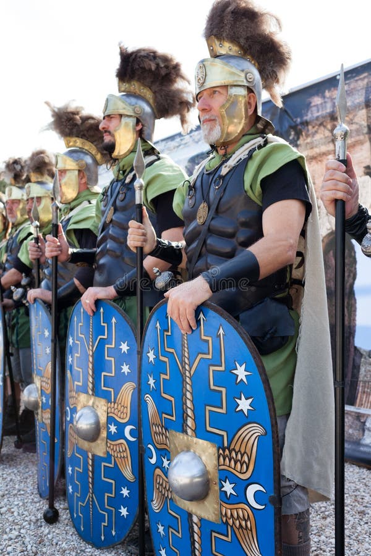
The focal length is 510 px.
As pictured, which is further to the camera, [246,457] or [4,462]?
[4,462]

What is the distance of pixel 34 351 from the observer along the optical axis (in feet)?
11.6

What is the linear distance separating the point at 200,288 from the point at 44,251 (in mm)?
2725

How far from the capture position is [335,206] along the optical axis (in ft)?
5.35

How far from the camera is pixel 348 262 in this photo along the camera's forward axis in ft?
12.9

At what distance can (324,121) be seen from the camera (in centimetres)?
408

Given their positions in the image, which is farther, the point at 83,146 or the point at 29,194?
the point at 29,194

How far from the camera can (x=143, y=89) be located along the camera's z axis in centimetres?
324

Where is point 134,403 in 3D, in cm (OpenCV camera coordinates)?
(-25, 61, 246)

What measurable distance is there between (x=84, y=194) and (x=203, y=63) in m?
2.05

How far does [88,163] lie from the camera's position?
13.2 ft

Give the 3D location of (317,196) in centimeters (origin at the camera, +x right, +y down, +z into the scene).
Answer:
(121, -75, 466)

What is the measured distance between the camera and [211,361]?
5.76ft

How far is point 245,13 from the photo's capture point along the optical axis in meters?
2.31

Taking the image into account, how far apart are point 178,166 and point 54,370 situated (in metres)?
1.41

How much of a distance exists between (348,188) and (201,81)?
918 mm

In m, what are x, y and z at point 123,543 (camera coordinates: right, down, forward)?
(-0.32, 1.39, 2.65)

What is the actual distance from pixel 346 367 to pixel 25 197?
369 cm

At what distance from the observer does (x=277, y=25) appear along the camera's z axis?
7.68ft

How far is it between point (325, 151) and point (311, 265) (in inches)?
97.3

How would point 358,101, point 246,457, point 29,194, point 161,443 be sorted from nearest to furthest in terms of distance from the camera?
point 246,457
point 161,443
point 358,101
point 29,194

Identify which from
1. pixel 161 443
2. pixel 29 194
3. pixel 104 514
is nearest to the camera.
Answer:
pixel 161 443

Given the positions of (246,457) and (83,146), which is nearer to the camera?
(246,457)
